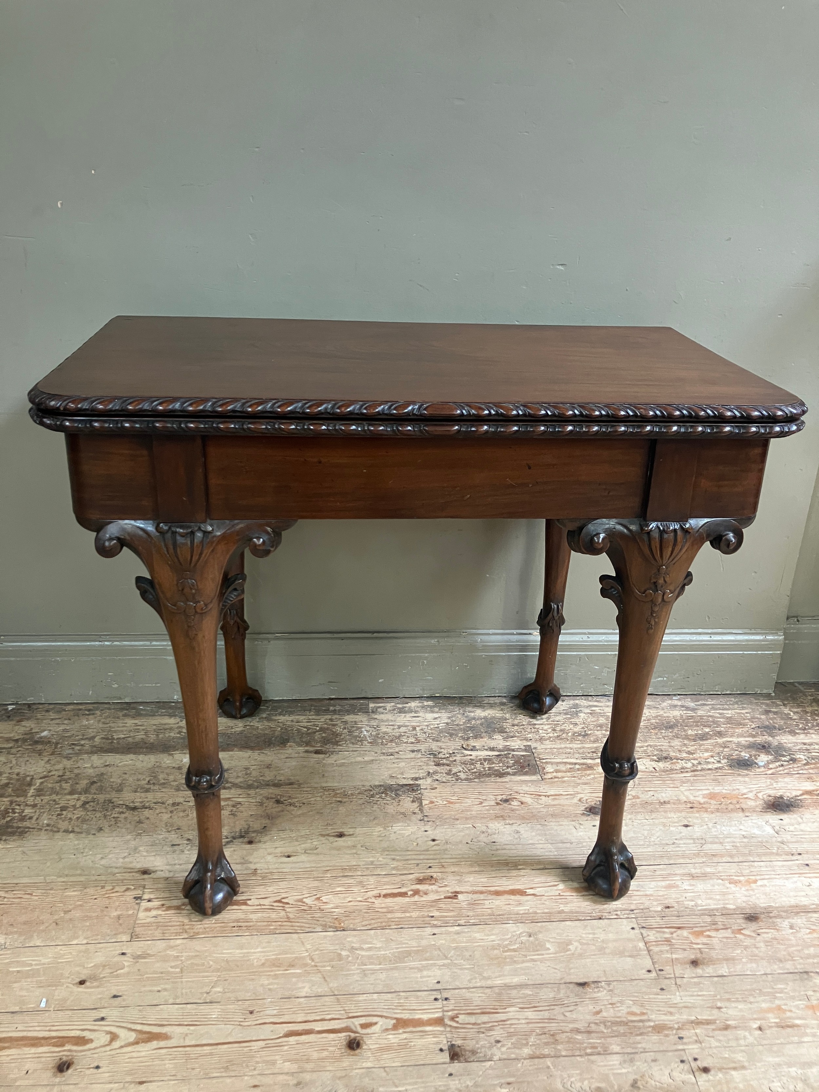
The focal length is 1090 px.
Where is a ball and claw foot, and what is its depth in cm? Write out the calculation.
Location: (210, 886)
Edge pixels: (203, 915), (219, 853)
Size in pixels = √((219 − 203)² + (915 − 853)²) = 64 px
True size ≈ 9.0 cm
Depth = focal length × true size ÷ size in pixels = 1090 × 9.0 ÷ 64 = 153.3 cm
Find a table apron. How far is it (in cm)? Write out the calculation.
Location: (415, 477)
Edge pixels: (71, 477), (759, 477)
Size in pixels = 759 − 71 = 688 px
True size ≈ 83.8 cm
Depth = focal length × true size ÷ size in pixels = 1090 × 83.8 ÷ 688 = 132.8 cm
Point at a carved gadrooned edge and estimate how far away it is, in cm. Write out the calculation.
Location: (410, 407)
Edge pixels: (28, 396), (804, 413)
Size in pixels = √((804 − 28)² + (413 − 396)²) = 776 px
True size ≈ 88.9 cm
Depth = focal length × true size ÷ size in pixels = 1090 × 88.9 ÷ 776 = 124.9 cm
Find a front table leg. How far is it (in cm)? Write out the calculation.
Location: (193, 648)
Edge pixels: (187, 523), (213, 913)
Size in pixels = √((213 − 187)² + (913 − 523)²) = 391 px
True size ≈ 49.8 cm
Depth = focal length × true size ÷ size in pixels = 1090 × 49.8 ÷ 391 = 138.8 cm
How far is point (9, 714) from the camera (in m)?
1.959
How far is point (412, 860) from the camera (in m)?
1.624
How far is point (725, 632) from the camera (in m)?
2.060
